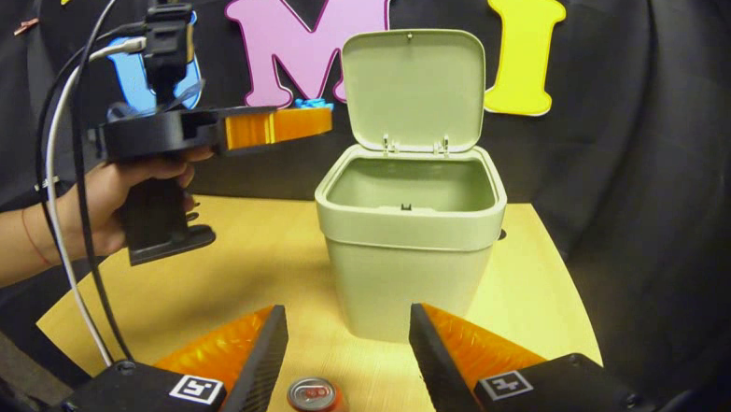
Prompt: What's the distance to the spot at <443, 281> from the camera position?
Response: ~29.4 cm

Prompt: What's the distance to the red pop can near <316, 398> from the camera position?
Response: ~24.2 cm

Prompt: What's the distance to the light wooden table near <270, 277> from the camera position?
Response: ~54.8 cm

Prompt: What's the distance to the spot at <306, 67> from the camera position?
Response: ~50.4 cm

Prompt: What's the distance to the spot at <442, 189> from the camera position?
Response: ~45.2 cm

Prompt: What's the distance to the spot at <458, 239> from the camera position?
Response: ~26.2 cm

